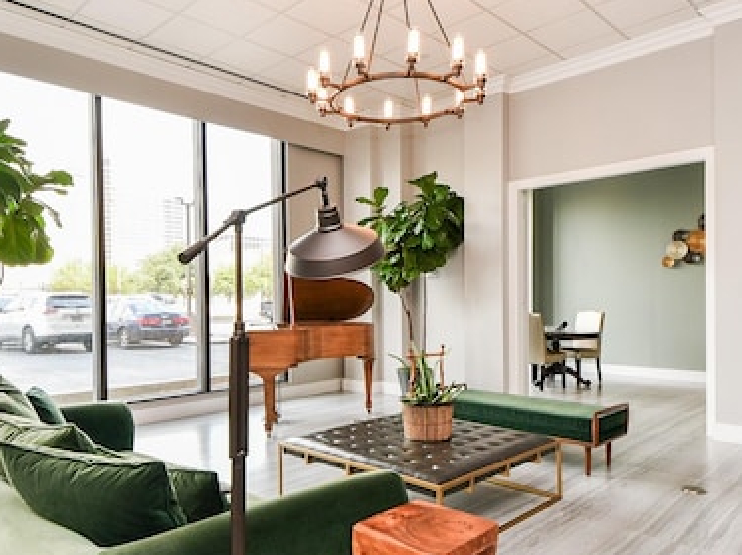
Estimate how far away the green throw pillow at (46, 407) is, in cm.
240.3
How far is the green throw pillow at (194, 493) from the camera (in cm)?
149.0
